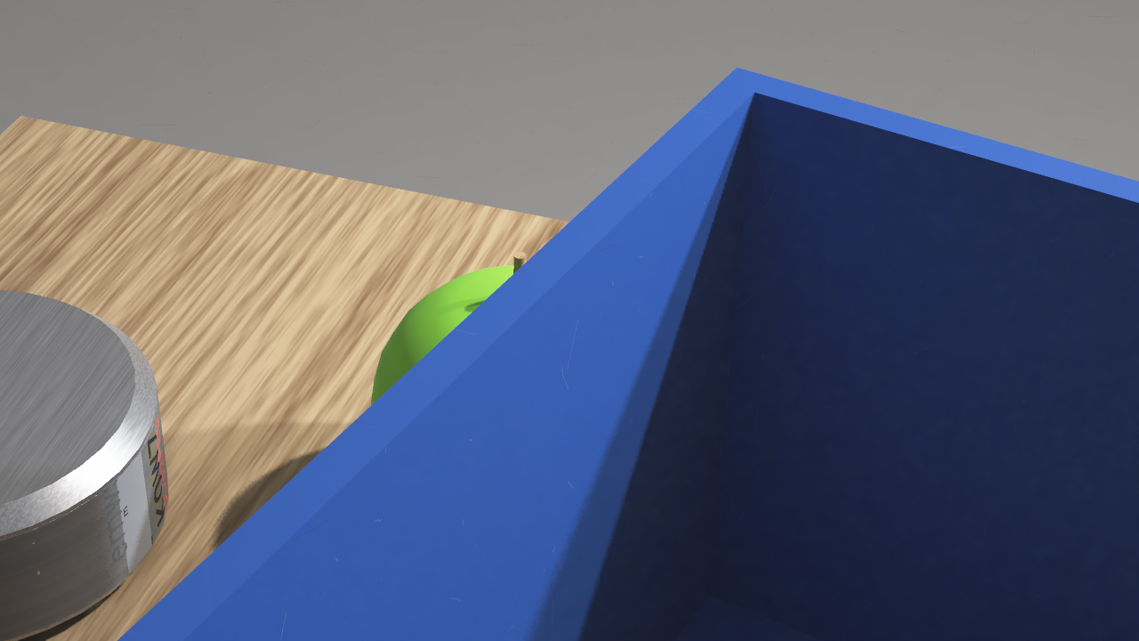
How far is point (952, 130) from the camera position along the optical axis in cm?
33.6

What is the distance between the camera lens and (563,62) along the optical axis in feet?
6.891

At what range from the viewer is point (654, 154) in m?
0.327

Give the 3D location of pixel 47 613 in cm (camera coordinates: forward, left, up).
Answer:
(39.5, 10.3, -5.8)

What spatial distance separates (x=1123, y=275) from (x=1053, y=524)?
5.5cm

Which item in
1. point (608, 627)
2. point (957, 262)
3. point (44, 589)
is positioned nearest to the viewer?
point (957, 262)

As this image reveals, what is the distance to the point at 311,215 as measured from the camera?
532 millimetres

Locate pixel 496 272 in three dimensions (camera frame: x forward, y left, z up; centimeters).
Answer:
(41.4, 1.5, 1.0)

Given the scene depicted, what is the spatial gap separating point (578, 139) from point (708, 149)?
1.645 meters

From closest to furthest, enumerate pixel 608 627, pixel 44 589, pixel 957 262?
pixel 957 262 < pixel 608 627 < pixel 44 589

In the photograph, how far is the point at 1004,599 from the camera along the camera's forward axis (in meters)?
0.373

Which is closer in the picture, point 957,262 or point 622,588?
point 957,262

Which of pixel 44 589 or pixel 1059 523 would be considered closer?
pixel 1059 523

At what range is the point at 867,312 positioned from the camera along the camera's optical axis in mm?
356

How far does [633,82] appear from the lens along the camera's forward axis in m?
2.070

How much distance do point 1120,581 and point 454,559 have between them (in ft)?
0.433

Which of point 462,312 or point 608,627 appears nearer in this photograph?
point 608,627

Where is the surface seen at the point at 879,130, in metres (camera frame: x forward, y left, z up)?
(0.336, -0.052, 0.032)

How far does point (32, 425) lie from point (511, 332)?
0.151 metres

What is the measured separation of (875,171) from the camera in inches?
13.40

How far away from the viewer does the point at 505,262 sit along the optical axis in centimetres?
51.6

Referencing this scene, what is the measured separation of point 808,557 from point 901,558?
2.0 centimetres

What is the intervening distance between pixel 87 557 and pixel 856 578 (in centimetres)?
15.1
